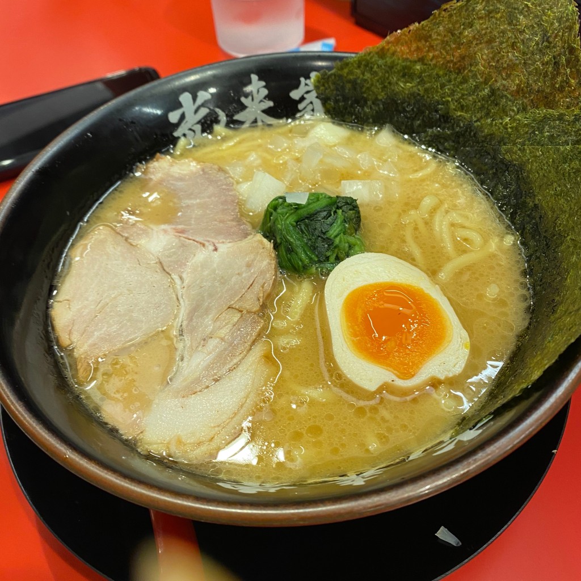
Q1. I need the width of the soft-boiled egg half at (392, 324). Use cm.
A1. 4.3 centimetres

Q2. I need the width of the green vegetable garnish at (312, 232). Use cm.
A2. 3.7 centimetres

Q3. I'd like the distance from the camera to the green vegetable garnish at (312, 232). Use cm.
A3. 28.1 centimetres

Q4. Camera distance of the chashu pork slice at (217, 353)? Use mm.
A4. 256 millimetres

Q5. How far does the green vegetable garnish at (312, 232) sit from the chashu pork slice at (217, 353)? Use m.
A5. 0.061 metres

